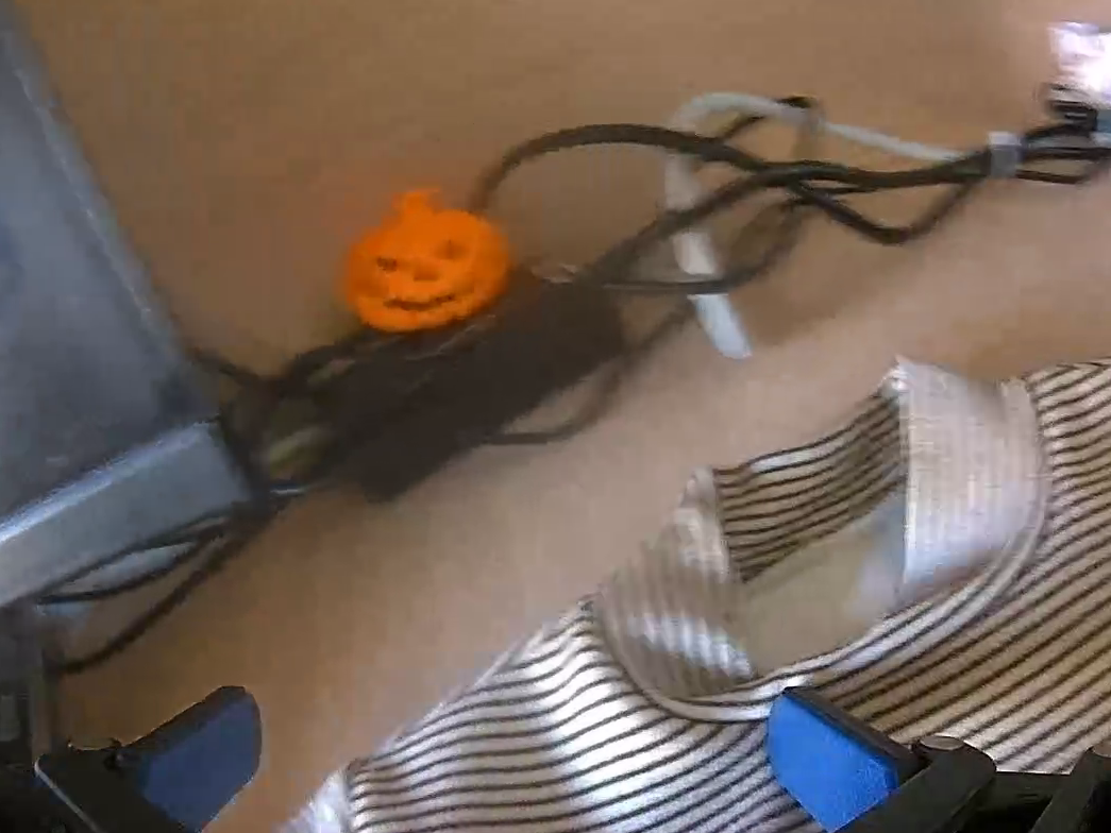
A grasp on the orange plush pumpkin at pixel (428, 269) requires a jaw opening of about 6 centimeters.
